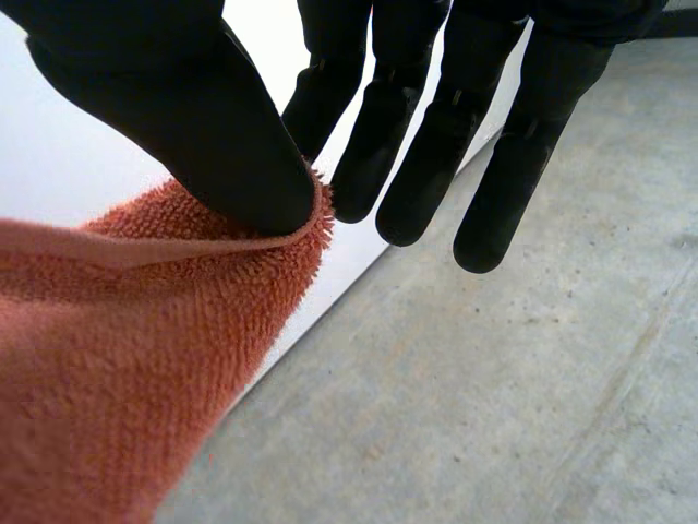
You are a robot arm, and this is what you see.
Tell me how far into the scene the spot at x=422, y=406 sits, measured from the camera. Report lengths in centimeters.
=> 76.3 cm.
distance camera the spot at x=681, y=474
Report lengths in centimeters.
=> 55.7 cm.
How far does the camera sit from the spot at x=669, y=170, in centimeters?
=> 89.5 cm.
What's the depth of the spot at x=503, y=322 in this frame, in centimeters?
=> 81.3 cm.
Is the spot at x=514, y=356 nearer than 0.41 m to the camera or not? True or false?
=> False.
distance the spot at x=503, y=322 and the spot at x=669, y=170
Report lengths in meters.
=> 0.496 m.
